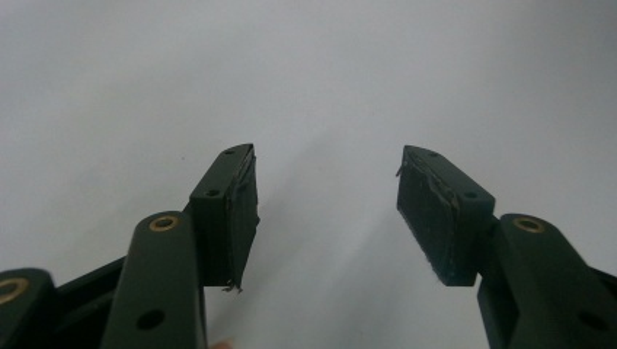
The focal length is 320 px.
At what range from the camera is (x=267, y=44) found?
167 mm

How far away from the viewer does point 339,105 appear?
16.1cm

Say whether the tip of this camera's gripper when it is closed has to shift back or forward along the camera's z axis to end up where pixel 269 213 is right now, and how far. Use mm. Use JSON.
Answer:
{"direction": "forward", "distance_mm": 29}

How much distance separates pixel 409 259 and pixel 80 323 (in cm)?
11.9

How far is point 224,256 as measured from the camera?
7.9cm

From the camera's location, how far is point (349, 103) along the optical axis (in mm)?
163

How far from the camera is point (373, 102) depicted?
16.5 cm

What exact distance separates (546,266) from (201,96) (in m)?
0.144

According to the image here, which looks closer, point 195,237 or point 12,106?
point 195,237

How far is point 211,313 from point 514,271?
0.103 meters

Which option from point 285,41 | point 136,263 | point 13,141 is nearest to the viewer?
point 136,263

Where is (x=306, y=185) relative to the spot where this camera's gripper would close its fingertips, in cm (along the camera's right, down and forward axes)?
(-0.6, 0.9, 3.6)

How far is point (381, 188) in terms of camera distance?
14.9cm

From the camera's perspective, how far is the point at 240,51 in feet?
0.535

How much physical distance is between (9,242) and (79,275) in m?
0.029

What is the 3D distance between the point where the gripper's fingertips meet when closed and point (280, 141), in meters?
0.047

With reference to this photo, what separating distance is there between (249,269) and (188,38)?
0.392 ft

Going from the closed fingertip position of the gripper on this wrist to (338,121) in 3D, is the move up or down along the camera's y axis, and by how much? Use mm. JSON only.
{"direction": "up", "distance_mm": 22}

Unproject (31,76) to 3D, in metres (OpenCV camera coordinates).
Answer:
(-0.125, -0.044, 0.141)

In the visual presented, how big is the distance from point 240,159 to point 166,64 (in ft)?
0.298

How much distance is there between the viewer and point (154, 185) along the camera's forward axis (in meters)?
0.133

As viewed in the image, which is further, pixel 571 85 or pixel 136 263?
pixel 571 85

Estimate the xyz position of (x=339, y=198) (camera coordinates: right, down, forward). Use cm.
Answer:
(1.4, 1.1, 14.4)

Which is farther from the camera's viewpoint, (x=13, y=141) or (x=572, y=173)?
(x=572, y=173)

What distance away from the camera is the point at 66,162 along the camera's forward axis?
0.131 m

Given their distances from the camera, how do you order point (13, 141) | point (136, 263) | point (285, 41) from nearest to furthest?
1. point (136, 263)
2. point (13, 141)
3. point (285, 41)

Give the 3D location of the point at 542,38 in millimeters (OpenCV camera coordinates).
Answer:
(151, -88, 203)
